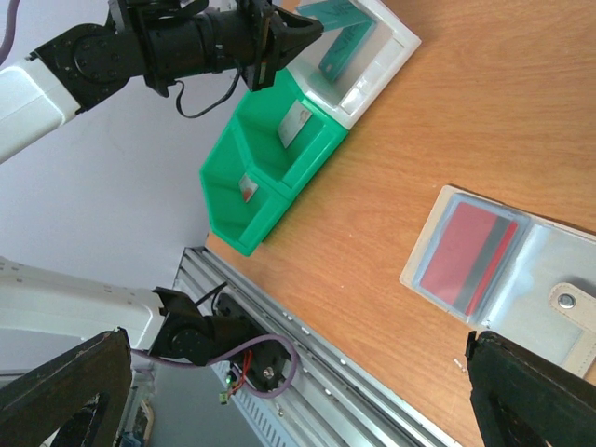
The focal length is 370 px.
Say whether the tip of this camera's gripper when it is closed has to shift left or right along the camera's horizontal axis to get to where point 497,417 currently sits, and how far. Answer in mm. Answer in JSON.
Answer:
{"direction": "right", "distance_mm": 45}

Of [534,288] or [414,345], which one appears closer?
[534,288]

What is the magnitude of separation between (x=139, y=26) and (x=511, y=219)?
14.21 inches

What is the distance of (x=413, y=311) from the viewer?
0.35m

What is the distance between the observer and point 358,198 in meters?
0.43

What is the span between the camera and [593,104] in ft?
0.88

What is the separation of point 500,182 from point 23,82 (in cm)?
40.3

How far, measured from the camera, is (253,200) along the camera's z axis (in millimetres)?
616

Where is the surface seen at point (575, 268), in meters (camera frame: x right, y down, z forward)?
(0.196, 0.033, 0.253)

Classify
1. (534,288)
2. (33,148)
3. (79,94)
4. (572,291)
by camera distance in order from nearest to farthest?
(572,291), (534,288), (79,94), (33,148)

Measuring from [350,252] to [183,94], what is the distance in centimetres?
48.3

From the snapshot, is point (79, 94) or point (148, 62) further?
point (148, 62)

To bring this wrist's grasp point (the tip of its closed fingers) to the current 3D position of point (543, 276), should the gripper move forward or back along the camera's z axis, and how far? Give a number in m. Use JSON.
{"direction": "forward", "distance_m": 0.171}

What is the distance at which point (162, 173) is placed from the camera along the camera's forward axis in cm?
72.4

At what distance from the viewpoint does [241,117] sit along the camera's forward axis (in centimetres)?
55.9

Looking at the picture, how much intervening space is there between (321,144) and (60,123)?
270 millimetres

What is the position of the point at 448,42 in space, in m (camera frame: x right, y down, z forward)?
(0.161, -0.187, 0.381)

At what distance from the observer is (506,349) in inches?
3.14

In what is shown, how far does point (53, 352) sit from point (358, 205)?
0.65m

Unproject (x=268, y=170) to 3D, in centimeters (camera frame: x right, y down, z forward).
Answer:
(-3.5, -6.6, 48.8)

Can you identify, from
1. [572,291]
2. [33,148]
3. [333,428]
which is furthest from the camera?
[33,148]

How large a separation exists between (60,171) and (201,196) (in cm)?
26.0

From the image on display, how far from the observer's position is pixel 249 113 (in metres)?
0.56

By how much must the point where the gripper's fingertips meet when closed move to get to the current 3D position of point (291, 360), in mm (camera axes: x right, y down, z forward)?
(-6, 142, 365)

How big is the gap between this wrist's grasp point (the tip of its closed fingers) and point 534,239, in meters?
0.26

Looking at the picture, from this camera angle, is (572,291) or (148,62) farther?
(148,62)

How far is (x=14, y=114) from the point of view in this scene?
29.7 centimetres
